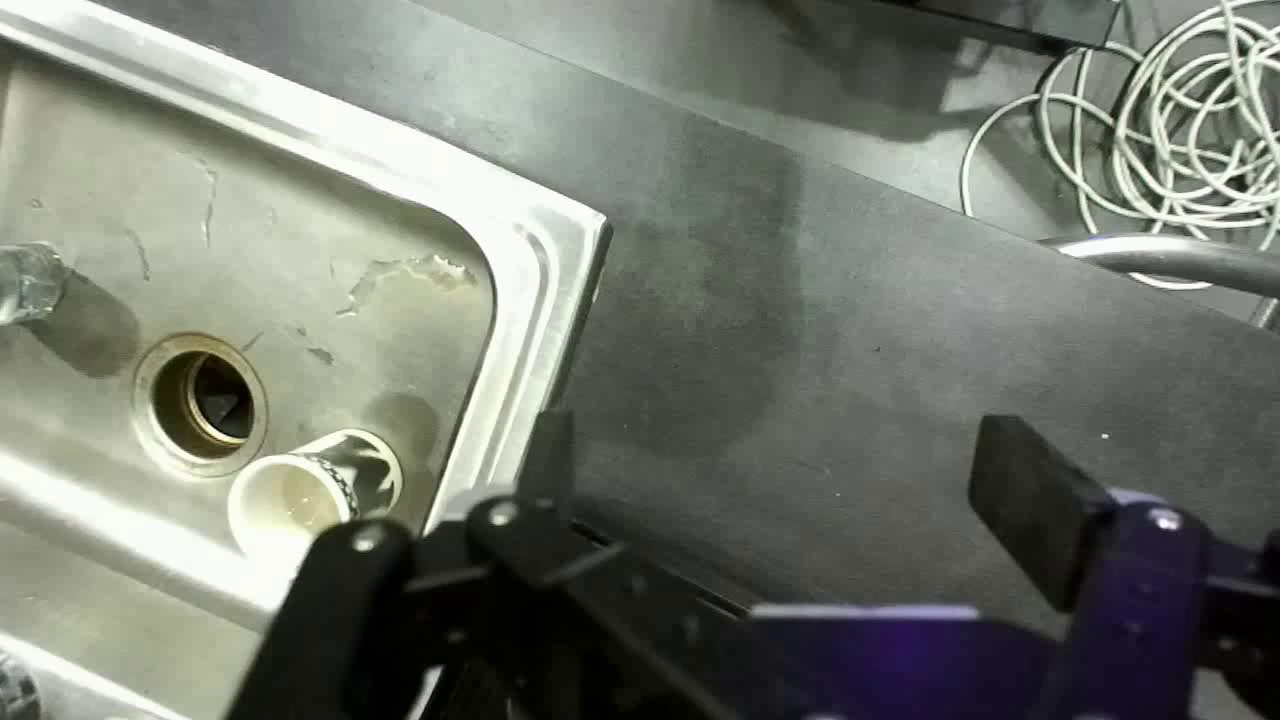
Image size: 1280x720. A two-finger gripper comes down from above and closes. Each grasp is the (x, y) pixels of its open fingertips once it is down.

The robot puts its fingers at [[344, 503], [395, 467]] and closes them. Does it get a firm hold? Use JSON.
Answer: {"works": true}

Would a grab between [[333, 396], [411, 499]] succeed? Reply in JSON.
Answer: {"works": false, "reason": "slips"}

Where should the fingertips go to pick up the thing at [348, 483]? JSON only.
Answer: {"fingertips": [[285, 422], [379, 518]]}

